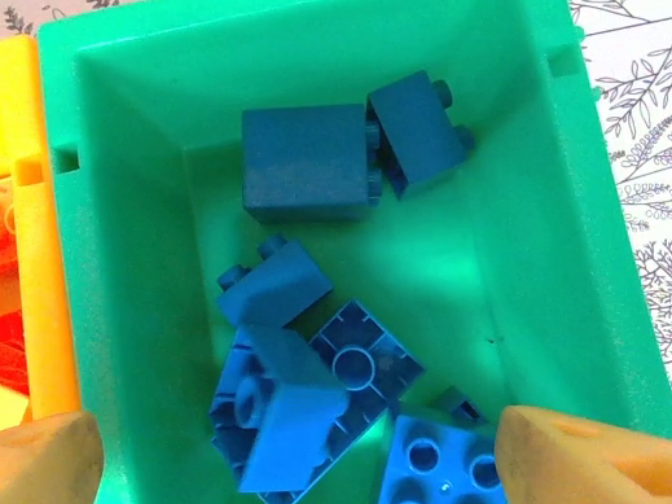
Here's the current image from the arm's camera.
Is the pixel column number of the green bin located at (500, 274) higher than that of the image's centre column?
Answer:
Yes
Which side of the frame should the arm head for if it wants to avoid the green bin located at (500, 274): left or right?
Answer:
Left
